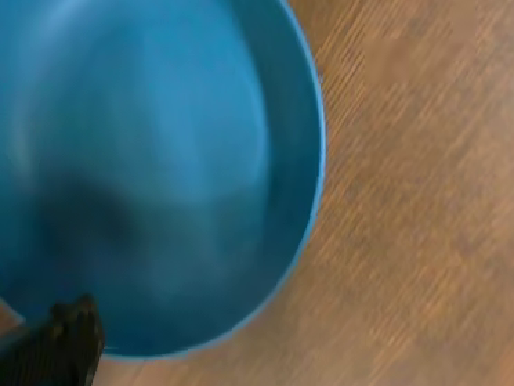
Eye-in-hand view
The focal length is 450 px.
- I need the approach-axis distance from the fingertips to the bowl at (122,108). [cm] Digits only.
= 15.2
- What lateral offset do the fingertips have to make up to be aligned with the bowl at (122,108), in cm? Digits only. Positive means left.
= 10.4
